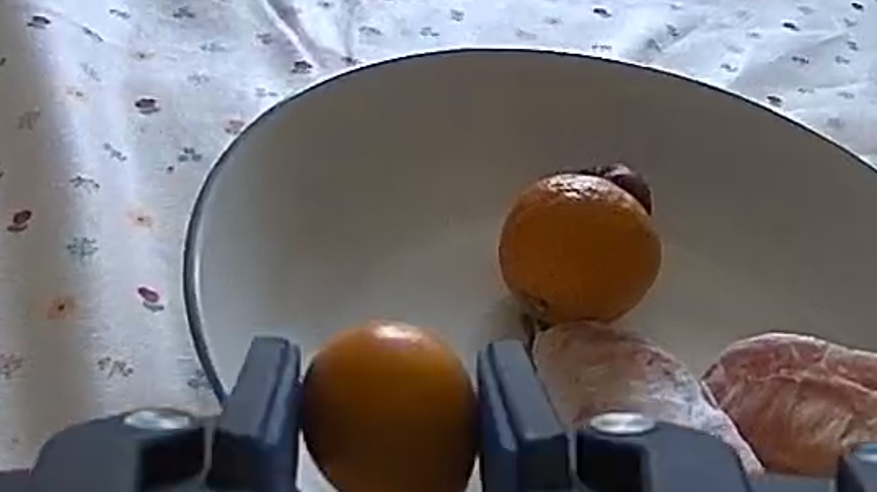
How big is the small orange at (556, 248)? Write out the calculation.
True size ≈ 3.9 cm
Endpoints: (497, 250), (659, 245)
Size in pixels = sqrt((659 - 497)^2 + (250 - 245)^2) = 162 px
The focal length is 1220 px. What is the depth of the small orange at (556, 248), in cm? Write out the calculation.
Distance from the camera = focal length * true size / size in pixels = 1220 * 3.9 / 162 = 29.4 cm
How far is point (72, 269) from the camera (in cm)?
28.4
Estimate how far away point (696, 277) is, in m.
0.321
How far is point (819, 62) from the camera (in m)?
0.469
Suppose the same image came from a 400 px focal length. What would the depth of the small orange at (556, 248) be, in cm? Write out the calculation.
Distance from the camera = focal length * true size / size in pixels = 400 * 3.9 / 162 = 9.6 cm
